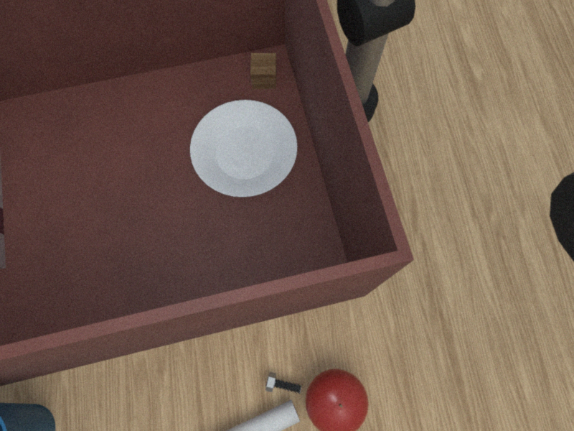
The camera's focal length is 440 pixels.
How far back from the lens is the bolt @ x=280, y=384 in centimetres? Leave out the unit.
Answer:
50.4
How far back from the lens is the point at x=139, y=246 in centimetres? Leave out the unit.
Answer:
56.4
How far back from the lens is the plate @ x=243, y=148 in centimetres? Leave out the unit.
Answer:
60.3
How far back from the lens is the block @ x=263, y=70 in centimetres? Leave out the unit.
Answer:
60.5
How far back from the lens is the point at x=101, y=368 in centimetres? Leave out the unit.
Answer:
52.2
